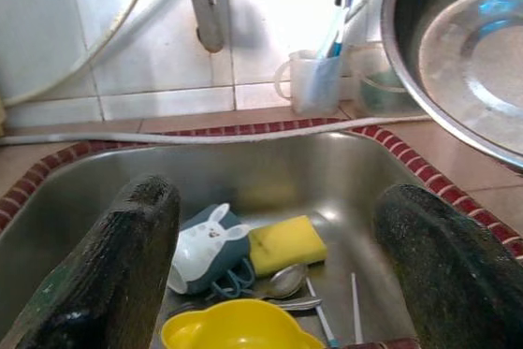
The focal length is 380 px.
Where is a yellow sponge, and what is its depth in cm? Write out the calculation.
Location: (288, 241)
Endpoints: (249, 255), (319, 235)
Apparent span = √((319 - 249)² + (255 - 235)²) = 73 px
Real span ≈ 9.7 cm
Distance = focal length × real span / apparent span = 380 × 9.7 / 73 = 50.5 cm
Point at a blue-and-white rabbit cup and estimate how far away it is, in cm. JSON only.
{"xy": [203, 249], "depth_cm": 42.9}
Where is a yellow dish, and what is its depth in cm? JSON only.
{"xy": [232, 332], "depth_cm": 35.6}
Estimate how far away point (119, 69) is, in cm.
51.2
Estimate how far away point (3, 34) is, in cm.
47.3
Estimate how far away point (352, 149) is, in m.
0.48
